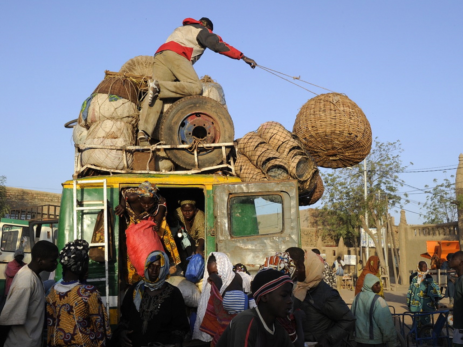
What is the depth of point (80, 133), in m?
7.926
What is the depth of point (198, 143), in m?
7.375
